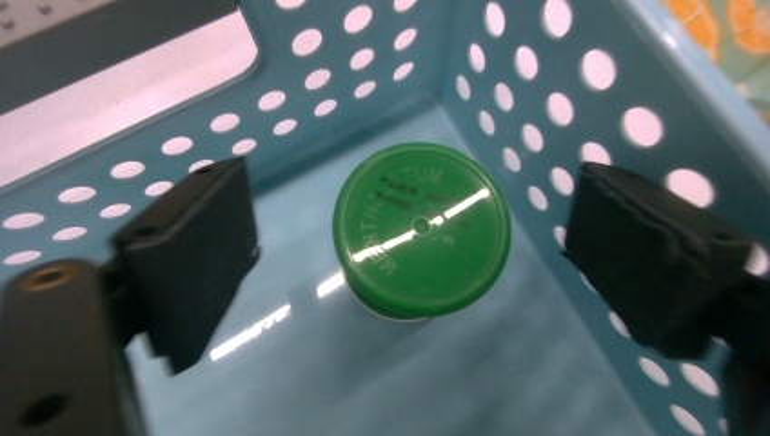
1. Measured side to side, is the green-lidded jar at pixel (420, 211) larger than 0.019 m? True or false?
True.
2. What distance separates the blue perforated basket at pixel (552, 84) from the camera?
Roughly 0.096 m.
